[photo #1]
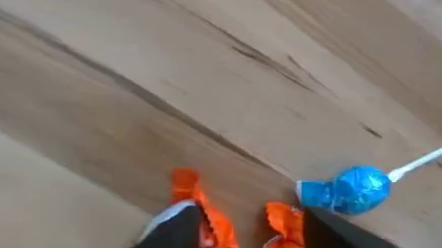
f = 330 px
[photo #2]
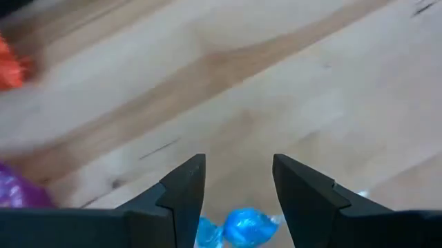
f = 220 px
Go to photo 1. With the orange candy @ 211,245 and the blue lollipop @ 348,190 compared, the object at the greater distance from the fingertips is the blue lollipop.
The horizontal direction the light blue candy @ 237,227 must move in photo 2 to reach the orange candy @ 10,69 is left.
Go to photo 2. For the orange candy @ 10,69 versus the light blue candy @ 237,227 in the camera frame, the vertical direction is up.
